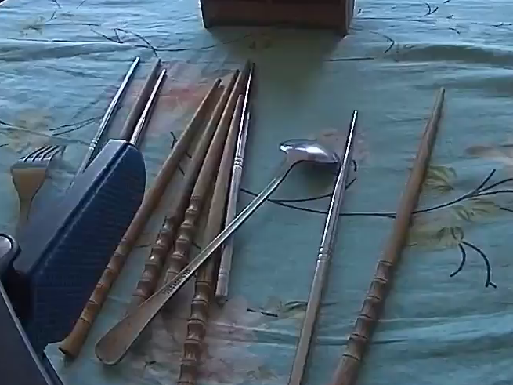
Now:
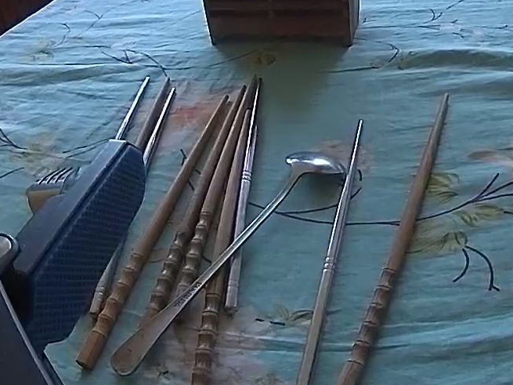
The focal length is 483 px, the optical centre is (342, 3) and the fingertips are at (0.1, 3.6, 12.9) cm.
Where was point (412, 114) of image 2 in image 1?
[408, 107]
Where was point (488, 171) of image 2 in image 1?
[485, 166]
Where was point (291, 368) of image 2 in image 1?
[284, 362]
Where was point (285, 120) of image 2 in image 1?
[279, 106]
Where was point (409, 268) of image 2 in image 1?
[405, 262]
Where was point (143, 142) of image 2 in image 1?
[132, 123]
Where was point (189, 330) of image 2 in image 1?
[178, 319]
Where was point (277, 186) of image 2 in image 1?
[271, 173]
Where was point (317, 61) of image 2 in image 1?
[312, 49]
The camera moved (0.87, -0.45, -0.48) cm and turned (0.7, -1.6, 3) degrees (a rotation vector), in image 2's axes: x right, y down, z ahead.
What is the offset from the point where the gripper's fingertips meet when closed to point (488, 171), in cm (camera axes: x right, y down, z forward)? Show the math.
Same point in image 1: (485, 166)
Lens distortion: significant, but it mostly cancels in the depth
With the camera's turn undone = (485, 166) rotated by (-0.7, 1.6, -3) degrees = (509, 166)
Parallax in x = 509 - 488 = 21 px
Pixels from centre = 509 - 342 = 167 px
Depth = (focal length * move right - pixels from centre * move ahead) / parallax = (483 * 0.87 - 167 * (-0.48)) / 21 = (420.21 - (-80.16)) / 21 = 500.37 / 21 = 23.8 cm
Right of the camera ~ 7.8 cm
Down from the camera ~ 8.9 cm
From the fingertips = (right, down, depth) - fingertips = (7.8, 8.9, 23.8) - (0.1, 3.6, 12.9) = (7.7, 5.3, 10.9) cm
Would the fingertips close on that exact spot? no
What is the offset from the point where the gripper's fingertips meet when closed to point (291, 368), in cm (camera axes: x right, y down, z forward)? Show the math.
Same point in image 1: (284, 362)
Lens distortion: too large to triangulate
Depth by eye ~ 14.1 cm
Right of the camera ~ -1.9 cm
Down from the camera ~ 13.6 cm
From the fingertips = (right, down, depth) - fingertips = (-1.9, 13.6, 14.1) - (0.1, 3.6, 12.9) = (-2.0, 10.0, 1.2) cm
Would the fingertips close on that exact spot? no
